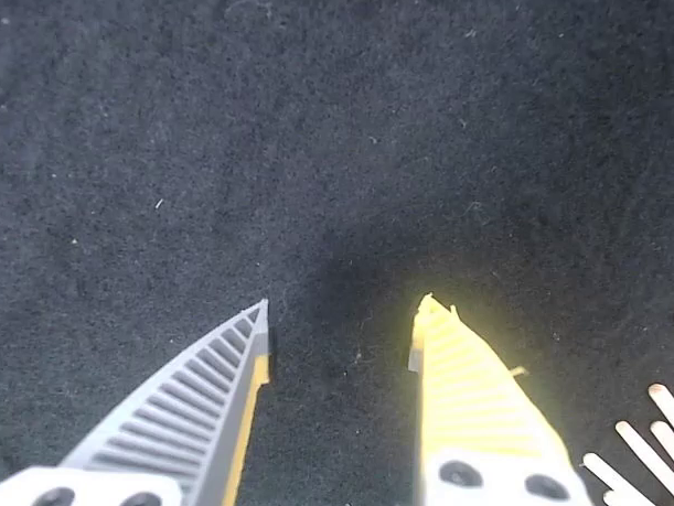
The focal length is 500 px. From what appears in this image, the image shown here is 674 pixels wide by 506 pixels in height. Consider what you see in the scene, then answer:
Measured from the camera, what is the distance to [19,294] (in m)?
0.142

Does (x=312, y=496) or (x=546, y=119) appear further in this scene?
(x=312, y=496)

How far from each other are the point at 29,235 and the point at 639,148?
0.546ft

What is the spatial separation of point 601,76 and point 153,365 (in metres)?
0.149

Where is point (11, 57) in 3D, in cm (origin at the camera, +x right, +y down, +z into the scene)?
(-7.8, -4.7, 11.8)

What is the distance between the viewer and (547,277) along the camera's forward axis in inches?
5.90

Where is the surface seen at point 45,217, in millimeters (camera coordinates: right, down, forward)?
(-78, -10, 134)

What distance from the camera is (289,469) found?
172 mm

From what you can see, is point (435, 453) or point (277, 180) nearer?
point (435, 453)

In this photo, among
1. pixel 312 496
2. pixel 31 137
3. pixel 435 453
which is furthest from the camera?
pixel 312 496

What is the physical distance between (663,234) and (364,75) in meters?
0.098

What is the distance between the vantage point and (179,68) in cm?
12.1

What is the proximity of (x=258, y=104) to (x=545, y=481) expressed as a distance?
10.0cm

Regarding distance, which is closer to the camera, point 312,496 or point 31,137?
point 31,137

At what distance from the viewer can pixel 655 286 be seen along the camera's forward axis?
153 millimetres

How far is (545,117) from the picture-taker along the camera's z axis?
5.19 inches

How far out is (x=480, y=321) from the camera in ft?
0.506

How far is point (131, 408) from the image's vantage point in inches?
3.64

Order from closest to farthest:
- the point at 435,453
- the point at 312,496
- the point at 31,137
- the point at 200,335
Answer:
the point at 435,453 < the point at 31,137 < the point at 200,335 < the point at 312,496

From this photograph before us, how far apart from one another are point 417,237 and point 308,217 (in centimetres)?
3.1

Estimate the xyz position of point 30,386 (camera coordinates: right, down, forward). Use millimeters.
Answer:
(-95, 41, 154)

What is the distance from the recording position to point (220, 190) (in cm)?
13.3

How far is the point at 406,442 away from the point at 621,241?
92 mm
